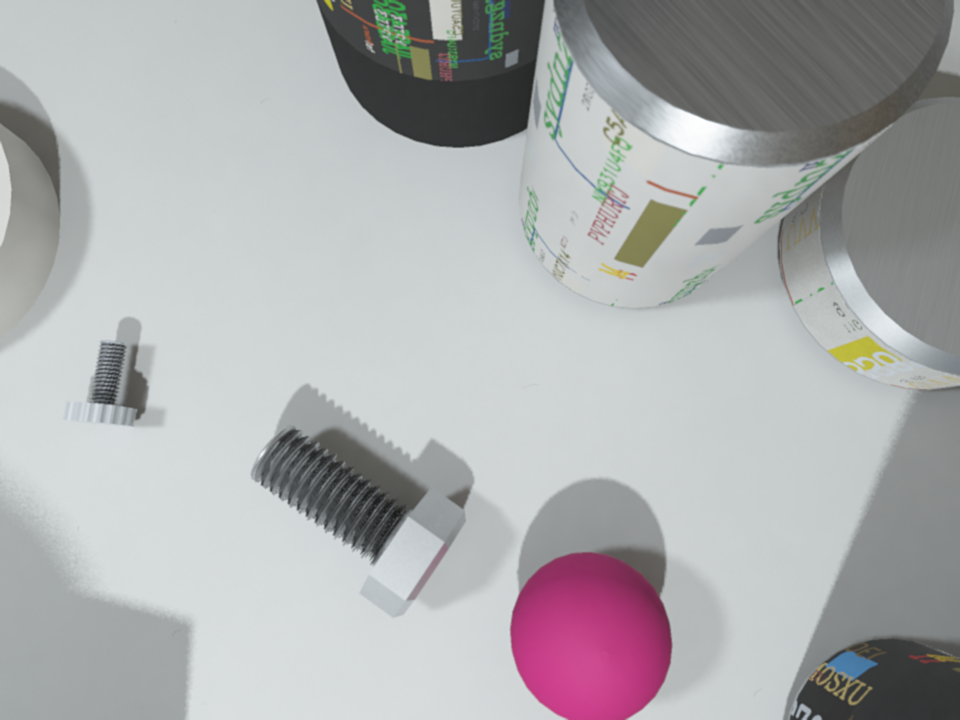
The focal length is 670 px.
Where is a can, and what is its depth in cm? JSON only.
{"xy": [702, 127], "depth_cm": 11.5}
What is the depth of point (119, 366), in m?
0.21
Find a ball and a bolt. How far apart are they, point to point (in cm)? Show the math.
Ball: at (591, 638), depth ≈ 16.3 cm
Bolt: at (362, 516), depth ≈ 18.9 cm
Difference in the image plane ≈ 6.5 cm
Depth difference = 18.9 − 16.3 = 2.6 cm
Total distance = √(difference in the image plane² + depth difference²) = √(6.5² + 2.6²) = 7.0 cm
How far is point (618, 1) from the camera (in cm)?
11.8
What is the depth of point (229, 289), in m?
0.22
